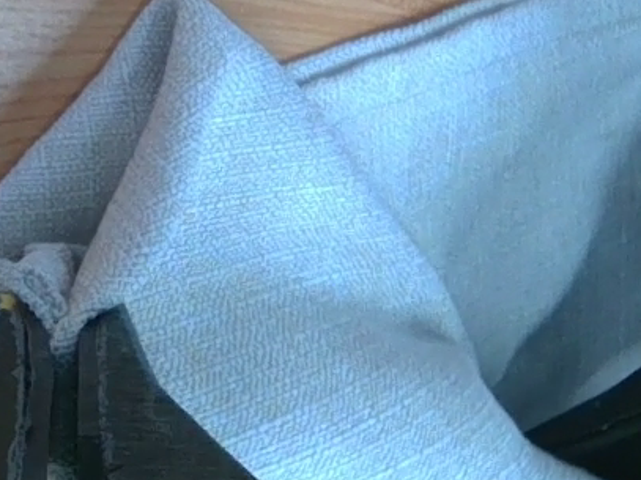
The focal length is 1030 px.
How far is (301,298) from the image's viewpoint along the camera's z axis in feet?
0.594

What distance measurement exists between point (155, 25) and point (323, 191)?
0.042m

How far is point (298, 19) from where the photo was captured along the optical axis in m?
0.182

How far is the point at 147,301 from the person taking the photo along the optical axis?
0.160 metres

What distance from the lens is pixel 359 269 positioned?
7.46 inches

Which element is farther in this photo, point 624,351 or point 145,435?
point 624,351

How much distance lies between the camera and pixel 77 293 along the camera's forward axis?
149 millimetres

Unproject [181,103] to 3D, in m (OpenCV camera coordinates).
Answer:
(-0.022, -0.022, 0.160)

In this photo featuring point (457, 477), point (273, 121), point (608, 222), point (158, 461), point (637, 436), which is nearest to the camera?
point (158, 461)

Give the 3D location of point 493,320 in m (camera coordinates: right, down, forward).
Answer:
(0.036, 0.017, 0.239)

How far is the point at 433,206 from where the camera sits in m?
0.216

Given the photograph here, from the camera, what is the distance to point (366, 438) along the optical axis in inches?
7.18

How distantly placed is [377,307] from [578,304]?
0.267 ft

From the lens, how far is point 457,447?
0.638 ft

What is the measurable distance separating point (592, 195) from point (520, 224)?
23 millimetres

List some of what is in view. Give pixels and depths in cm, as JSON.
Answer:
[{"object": "napkin", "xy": [378, 257], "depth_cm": 19.2}]

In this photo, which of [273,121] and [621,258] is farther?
[621,258]
